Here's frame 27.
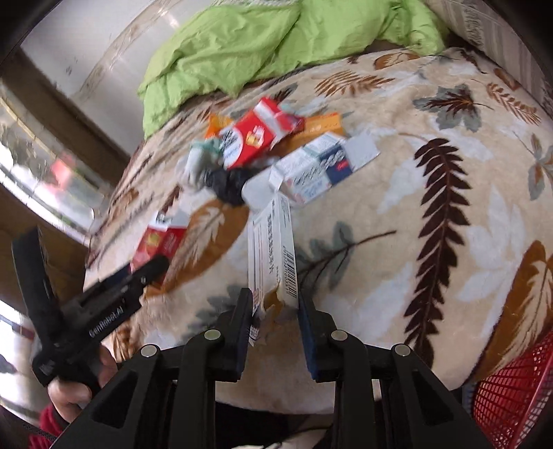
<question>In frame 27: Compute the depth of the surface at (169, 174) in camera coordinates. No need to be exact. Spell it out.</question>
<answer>Thirty-nine centimetres.</answer>
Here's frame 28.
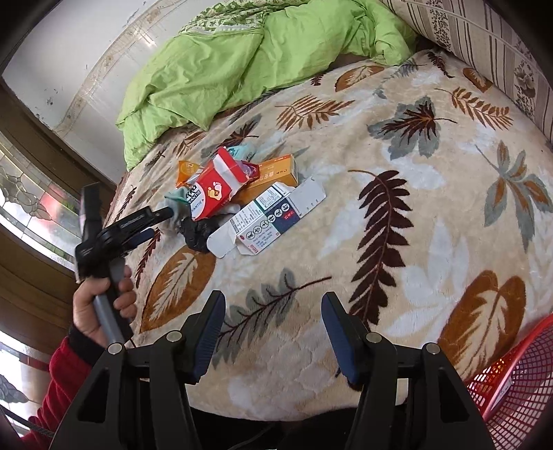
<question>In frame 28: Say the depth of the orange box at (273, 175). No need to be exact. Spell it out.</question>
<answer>Twenty-seven centimetres.</answer>
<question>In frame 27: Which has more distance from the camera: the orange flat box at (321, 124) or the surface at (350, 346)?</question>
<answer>The orange flat box at (321, 124).</answer>
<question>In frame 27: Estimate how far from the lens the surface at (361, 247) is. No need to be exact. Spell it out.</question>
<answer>Sixteen centimetres.</answer>
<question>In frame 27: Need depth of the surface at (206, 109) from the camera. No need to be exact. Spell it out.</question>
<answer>Fifty-one centimetres.</answer>
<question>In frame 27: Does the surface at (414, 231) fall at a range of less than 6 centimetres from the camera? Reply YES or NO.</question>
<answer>NO.</answer>
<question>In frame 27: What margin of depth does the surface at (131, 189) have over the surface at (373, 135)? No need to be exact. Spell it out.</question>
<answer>Twenty-eight centimetres.</answer>
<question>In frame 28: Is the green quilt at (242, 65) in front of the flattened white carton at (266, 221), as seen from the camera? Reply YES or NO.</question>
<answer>NO.</answer>
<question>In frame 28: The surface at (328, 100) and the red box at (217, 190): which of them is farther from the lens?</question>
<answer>The surface at (328, 100).</answer>
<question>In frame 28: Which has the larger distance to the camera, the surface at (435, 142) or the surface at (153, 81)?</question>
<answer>The surface at (153, 81).</answer>
